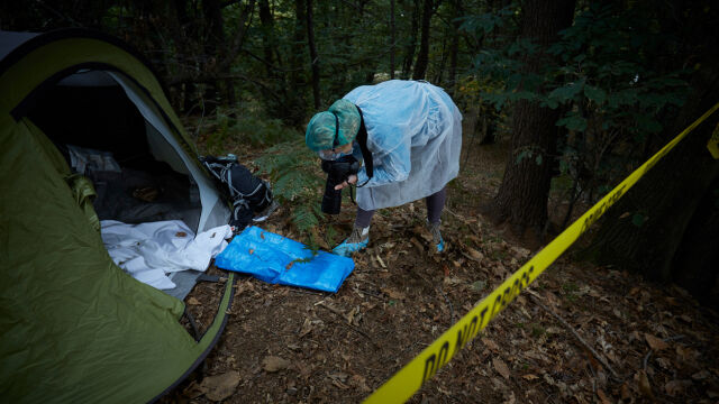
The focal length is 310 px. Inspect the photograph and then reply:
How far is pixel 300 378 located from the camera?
191cm

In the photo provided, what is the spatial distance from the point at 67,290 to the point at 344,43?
7.42 meters

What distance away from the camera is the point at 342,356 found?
6.76 feet

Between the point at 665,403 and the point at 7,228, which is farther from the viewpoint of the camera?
the point at 665,403

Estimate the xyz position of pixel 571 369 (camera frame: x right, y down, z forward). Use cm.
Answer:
(142, 113, 207)

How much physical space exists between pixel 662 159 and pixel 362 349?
3007mm

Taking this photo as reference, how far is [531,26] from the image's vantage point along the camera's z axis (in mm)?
3217

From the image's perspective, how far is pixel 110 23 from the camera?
5.11m

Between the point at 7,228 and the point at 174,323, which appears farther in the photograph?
the point at 174,323

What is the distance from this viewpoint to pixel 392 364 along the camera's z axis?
2029 mm

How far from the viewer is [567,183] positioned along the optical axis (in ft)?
15.5

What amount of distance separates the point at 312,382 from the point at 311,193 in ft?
5.93

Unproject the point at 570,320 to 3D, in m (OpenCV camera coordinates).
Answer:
(1.68, 0.95, 2.46)

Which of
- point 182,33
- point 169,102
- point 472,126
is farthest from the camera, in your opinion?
point 472,126

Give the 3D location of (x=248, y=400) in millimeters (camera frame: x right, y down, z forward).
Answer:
(-644, 1155, 1796)

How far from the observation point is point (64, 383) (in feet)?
5.10

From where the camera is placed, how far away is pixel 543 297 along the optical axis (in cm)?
265

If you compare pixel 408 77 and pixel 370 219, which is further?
pixel 408 77

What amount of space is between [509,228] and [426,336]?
2288 millimetres

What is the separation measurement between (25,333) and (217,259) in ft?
4.20

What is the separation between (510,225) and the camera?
393 centimetres

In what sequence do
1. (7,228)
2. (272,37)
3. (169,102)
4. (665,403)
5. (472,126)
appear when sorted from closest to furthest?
(7,228)
(665,403)
(169,102)
(272,37)
(472,126)

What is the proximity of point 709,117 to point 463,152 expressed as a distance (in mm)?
7323
